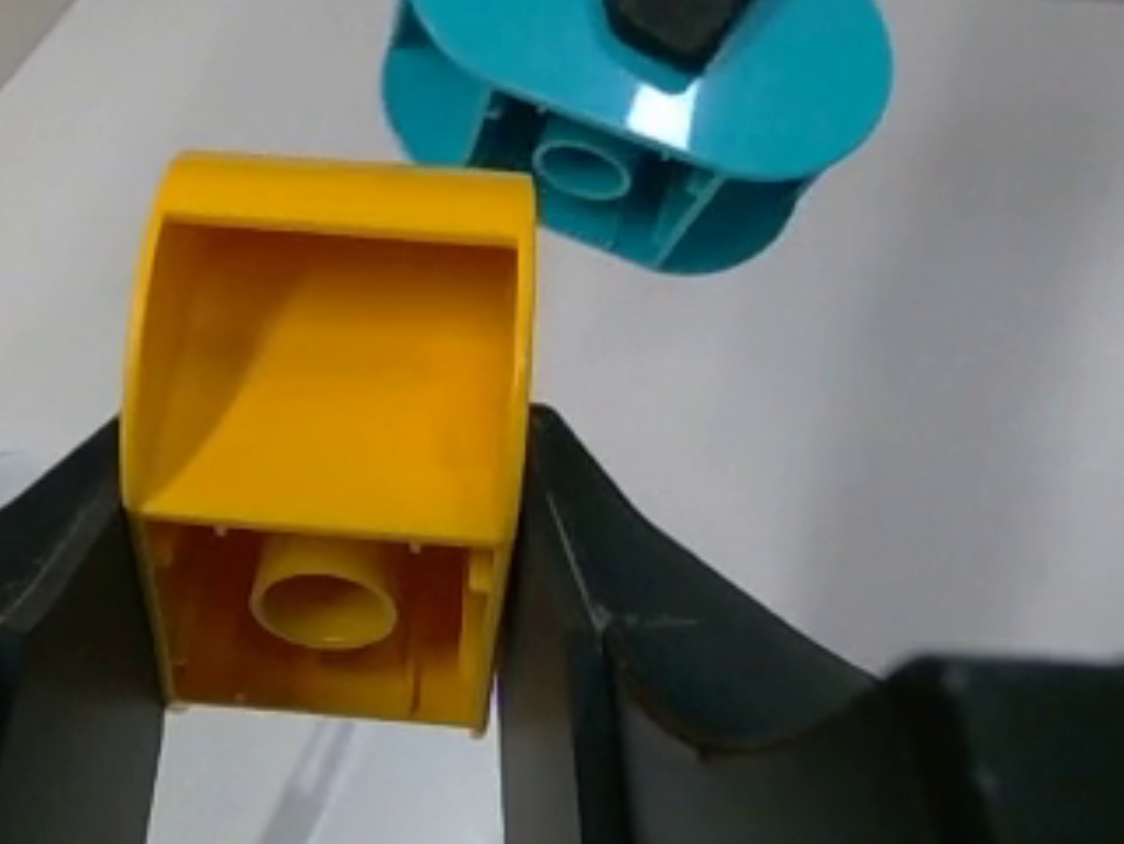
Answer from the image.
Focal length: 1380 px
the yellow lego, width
3.3cm
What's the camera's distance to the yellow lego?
11.9cm
